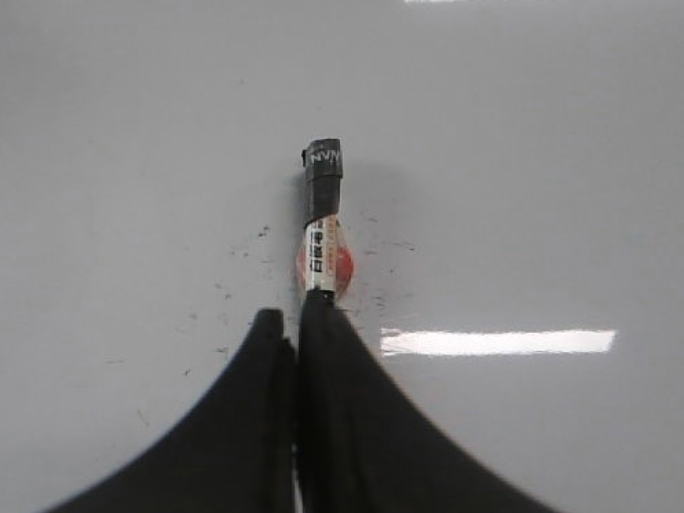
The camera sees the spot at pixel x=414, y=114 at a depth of 38 cm.
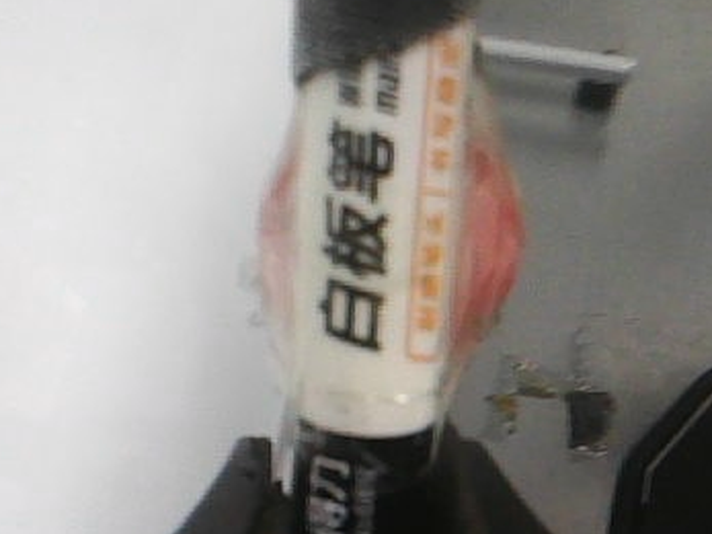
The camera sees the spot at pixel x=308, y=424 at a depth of 11 cm.
